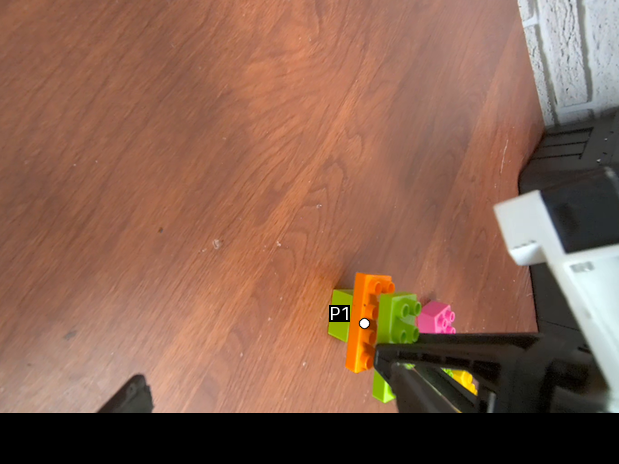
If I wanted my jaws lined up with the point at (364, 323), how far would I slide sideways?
right 6.2 centimeters
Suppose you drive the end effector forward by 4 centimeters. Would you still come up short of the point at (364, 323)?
yes
